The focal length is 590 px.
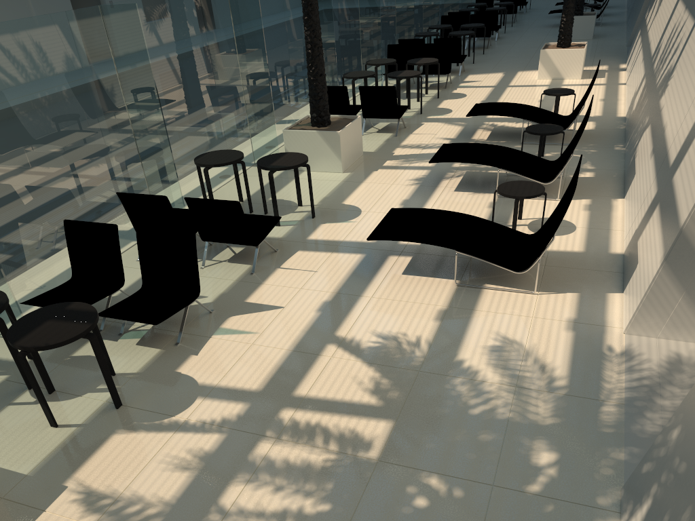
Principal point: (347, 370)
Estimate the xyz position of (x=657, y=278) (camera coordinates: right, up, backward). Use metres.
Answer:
(2.61, 0.78, -4.98)

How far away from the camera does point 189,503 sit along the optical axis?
13.4 feet

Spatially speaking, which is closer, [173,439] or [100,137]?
[173,439]

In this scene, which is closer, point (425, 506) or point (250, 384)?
point (425, 506)

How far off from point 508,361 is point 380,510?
6.50 feet

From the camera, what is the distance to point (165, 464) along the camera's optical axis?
14.5 ft

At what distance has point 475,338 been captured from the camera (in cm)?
548

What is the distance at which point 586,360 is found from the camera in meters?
5.09

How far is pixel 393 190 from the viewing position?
346 inches

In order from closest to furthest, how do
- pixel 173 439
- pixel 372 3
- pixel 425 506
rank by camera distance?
pixel 425 506
pixel 173 439
pixel 372 3

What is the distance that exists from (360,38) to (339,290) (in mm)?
10136

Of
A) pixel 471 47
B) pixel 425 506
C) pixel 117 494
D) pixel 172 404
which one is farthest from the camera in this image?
pixel 471 47

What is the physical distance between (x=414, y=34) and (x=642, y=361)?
16066 millimetres

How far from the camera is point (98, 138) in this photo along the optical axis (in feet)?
22.8

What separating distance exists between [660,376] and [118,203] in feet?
20.9

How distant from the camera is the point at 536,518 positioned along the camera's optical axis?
377 centimetres

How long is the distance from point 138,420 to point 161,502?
98 centimetres

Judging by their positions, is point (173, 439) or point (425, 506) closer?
point (425, 506)

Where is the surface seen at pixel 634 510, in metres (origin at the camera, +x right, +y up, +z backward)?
(1.72, -0.84, -3.54)

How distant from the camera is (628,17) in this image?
21.1 metres

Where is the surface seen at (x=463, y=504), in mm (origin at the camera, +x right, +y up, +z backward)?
(764, -884, -3907)

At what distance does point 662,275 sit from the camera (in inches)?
195

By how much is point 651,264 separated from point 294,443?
349 cm
